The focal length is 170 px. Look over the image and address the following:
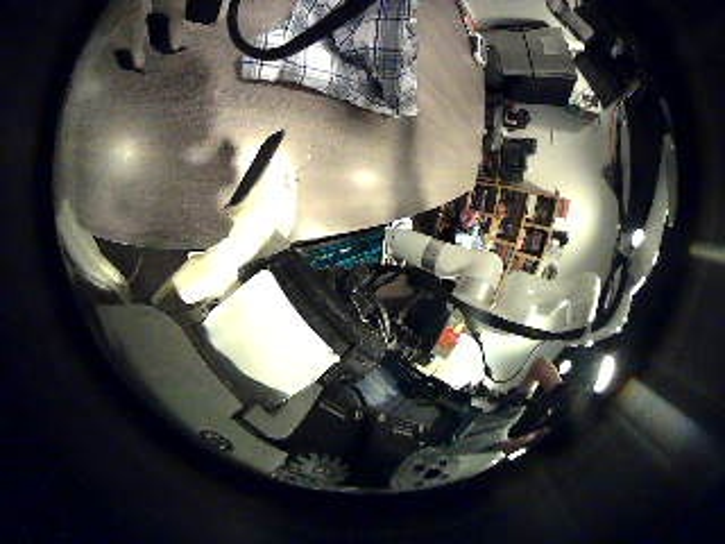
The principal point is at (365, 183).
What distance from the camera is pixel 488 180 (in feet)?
6.350

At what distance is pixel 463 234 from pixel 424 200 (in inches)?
51.56

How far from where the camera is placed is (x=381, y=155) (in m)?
0.309

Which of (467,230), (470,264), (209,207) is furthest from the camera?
(467,230)

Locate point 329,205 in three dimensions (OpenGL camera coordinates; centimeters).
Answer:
(-5.4, -3.2, -25.3)

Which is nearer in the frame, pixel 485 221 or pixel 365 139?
pixel 365 139

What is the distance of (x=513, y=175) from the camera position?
176.3cm

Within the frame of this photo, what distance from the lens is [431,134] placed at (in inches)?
16.54

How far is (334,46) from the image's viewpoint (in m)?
0.172

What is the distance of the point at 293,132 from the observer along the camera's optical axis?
199 mm

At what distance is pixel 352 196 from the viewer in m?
0.280

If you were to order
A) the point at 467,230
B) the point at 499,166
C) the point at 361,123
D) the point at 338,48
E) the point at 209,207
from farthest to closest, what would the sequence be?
the point at 499,166 > the point at 467,230 > the point at 361,123 > the point at 338,48 > the point at 209,207

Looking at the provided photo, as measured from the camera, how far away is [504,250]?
1.731 meters

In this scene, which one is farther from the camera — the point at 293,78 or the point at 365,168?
the point at 365,168

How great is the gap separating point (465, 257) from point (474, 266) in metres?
0.033

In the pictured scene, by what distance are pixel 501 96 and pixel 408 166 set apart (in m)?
2.411

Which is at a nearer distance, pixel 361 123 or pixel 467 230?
pixel 361 123

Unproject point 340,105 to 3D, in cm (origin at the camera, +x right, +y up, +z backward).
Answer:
(-3.6, 11.4, -23.6)

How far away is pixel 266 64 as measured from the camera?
135 millimetres

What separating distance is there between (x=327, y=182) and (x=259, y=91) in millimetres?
148

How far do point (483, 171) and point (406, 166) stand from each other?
7.591 ft

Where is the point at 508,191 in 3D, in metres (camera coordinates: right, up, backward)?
(1.876, -0.106, -1.826)

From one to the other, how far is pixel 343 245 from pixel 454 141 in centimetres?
47.7
